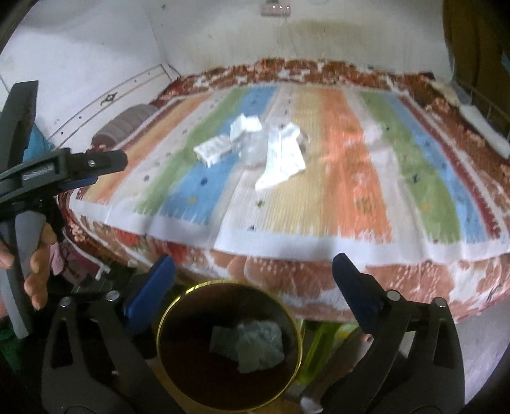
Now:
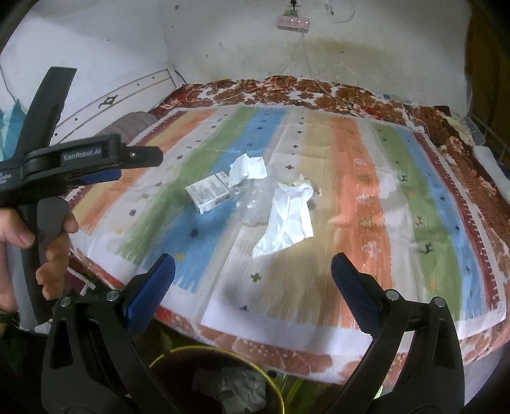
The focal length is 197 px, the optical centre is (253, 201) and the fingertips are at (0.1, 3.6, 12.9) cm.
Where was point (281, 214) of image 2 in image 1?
[276, 154]
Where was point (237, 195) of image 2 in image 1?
[238, 147]
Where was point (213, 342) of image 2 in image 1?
[226, 270]
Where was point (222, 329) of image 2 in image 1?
[233, 250]
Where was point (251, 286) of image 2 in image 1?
[256, 211]
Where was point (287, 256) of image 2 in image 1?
[286, 185]
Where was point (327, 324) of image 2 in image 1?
[328, 234]
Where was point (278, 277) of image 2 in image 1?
[279, 201]
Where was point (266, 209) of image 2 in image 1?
[264, 152]
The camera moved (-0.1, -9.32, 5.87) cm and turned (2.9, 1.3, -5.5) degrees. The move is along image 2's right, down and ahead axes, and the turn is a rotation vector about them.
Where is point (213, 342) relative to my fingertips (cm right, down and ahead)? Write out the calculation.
In image 1: (226, 270)
Lens distortion: too large to triangulate
Depth by eye ≈ 24.1 cm
Right of the camera ≈ -6.1 cm
Down from the camera ≈ 21.8 cm
From the fingertips = (right, down, depth) - fingertips = (-6.1, 21.8, 24.1) - (0.1, 3.6, 12.9) = (-6.2, 18.2, 11.2) cm
Between the fingers? no
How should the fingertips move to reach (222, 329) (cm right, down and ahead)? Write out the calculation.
In image 1: (233, 250)
Lens distortion: too large to triangulate
Depth by eye ≈ 23.3 cm
Right of the camera ≈ -4.4 cm
Down from the camera ≈ 18.1 cm
From the fingertips = (right, down, depth) - fingertips = (-4.4, 18.1, 23.3) - (0.1, 3.6, 12.9) = (-4.5, 14.5, 10.4) cm
Between the fingers? no
